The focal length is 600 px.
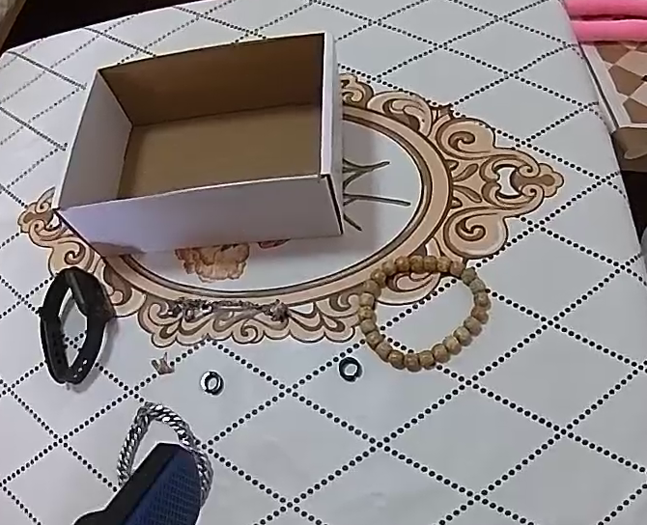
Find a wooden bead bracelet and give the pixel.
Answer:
(428, 314)

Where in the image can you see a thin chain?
[222,307]

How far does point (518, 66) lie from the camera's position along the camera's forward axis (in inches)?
17.41

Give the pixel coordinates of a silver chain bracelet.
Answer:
[161, 429]

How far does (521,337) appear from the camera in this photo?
0.348m

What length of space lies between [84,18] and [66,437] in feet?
3.996

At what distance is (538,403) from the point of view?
1.078 feet

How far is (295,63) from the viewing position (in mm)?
412

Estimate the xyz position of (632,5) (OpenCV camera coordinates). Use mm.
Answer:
(434, -387, 728)

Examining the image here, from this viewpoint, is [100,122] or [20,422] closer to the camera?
[20,422]

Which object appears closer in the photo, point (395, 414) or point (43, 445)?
point (395, 414)

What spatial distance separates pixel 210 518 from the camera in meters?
0.331

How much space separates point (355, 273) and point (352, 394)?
0.260 feet

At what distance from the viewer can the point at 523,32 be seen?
45.8 cm

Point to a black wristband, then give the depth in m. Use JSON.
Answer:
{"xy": [72, 323], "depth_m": 0.404}

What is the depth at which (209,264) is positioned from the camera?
1.327ft

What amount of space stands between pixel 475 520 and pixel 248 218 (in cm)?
22.8

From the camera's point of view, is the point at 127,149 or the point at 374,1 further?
the point at 374,1

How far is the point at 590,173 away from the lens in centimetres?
38.9

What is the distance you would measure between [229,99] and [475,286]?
234mm

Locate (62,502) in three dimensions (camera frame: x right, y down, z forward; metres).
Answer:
(-0.181, 0.154, 0.349)
